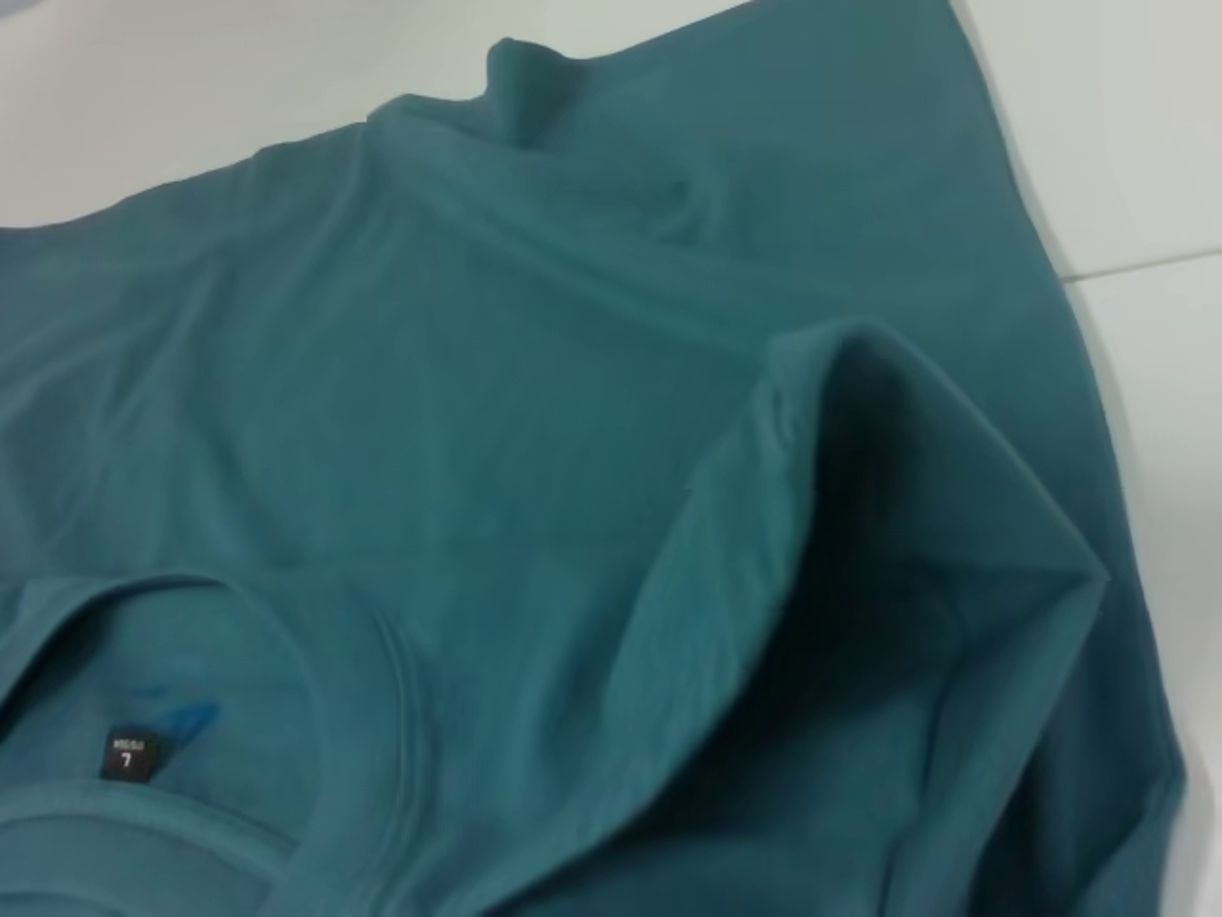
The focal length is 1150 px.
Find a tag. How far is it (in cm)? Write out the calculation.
Location: (134, 753)
Endpoints: (127, 780), (136, 729)
Apparent size = sqrt((136 - 127)**2 + (780 - 729)**2) = 52 px
Real size ~ 1.5 cm
Distance = focal length * real size / apparent size = 1150 * 1.5 / 52 = 33.2 cm
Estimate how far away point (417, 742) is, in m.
0.290
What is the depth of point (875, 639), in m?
0.259
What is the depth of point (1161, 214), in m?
0.317
